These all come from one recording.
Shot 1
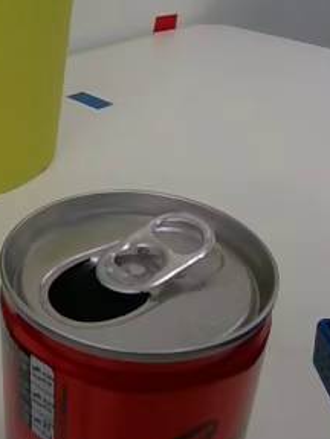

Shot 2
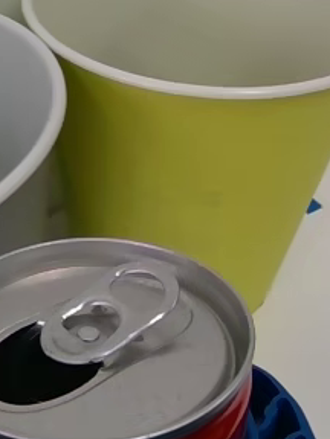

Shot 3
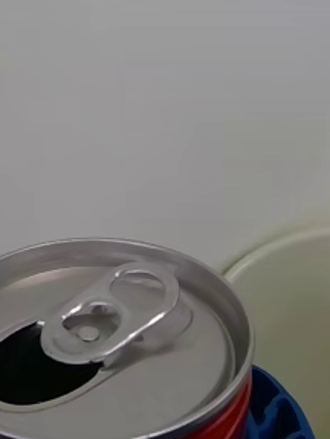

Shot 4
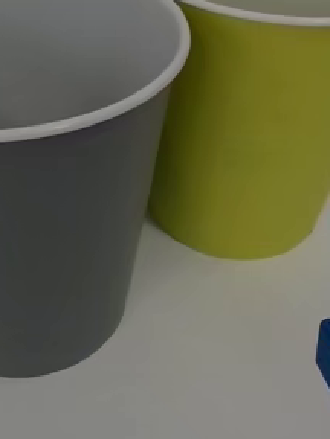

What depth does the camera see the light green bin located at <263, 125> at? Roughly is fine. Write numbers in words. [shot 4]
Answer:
Forty-one centimetres
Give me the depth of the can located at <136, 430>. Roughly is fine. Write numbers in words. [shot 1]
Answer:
Ten centimetres
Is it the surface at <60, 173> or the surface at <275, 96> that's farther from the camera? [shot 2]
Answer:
The surface at <60, 173>
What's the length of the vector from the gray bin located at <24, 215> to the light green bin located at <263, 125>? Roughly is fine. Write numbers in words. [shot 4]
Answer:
Nineteen centimetres
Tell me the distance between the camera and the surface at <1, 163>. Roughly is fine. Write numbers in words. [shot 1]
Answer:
Thirty-three centimetres
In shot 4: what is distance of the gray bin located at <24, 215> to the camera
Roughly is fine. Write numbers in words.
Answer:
Thirty centimetres
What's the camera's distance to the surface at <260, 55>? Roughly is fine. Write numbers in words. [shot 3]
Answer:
Twenty-six centimetres
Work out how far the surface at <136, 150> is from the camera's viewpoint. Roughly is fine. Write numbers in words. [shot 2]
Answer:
Thirty-one centimetres
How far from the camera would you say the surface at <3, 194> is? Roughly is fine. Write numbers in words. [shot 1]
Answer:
Thirty-four centimetres
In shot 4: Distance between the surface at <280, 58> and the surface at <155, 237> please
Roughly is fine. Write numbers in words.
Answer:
Twenty-two centimetres
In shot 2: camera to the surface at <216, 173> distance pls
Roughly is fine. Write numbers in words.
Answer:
Thirty-one centimetres
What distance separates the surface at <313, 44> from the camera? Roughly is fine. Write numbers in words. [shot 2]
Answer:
Forty centimetres
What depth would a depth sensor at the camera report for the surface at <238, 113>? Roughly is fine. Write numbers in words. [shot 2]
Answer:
Twenty-seven centimetres
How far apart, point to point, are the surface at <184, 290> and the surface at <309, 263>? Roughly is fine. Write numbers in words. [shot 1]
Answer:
Twenty-one centimetres
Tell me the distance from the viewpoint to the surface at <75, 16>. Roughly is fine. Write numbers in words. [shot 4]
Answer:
Forty centimetres
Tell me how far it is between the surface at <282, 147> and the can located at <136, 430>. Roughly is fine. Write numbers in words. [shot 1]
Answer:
Thirty-five centimetres
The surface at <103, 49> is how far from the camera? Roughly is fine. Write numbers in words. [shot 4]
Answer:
Forty centimetres
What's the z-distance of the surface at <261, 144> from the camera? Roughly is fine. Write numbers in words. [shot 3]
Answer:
Twenty-nine centimetres
